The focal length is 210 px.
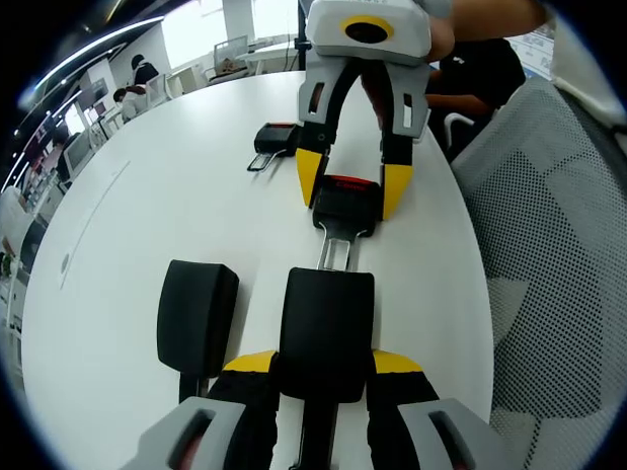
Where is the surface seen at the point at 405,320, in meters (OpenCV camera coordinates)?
(0.065, 0.059, 0.132)

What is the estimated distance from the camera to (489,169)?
173mm

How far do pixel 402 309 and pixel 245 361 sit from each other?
10.9 cm

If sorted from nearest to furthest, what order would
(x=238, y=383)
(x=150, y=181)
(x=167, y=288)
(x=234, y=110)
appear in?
(x=238, y=383) → (x=167, y=288) → (x=150, y=181) → (x=234, y=110)

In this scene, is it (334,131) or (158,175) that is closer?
(334,131)

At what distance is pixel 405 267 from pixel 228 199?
0.581 feet

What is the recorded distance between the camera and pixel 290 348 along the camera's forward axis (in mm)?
97

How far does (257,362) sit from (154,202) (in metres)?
0.242

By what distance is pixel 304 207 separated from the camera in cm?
19.2

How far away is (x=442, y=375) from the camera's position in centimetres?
10.6

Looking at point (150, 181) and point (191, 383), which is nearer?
point (191, 383)

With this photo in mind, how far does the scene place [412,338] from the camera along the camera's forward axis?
0.407 feet

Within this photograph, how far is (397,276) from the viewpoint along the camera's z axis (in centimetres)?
15.1

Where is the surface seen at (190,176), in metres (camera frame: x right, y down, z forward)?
(-0.156, -0.076, 0.234)

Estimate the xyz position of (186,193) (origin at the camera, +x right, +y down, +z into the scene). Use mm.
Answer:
(-148, -50, 217)

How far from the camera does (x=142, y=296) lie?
0.488ft

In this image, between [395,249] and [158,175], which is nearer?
[395,249]

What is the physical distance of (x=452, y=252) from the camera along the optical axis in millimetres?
159

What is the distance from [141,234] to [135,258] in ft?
0.105

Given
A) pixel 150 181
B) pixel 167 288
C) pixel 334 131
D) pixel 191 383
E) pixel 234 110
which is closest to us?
pixel 191 383

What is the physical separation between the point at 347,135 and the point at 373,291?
222mm

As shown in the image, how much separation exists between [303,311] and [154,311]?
0.141m

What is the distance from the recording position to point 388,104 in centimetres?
13.2
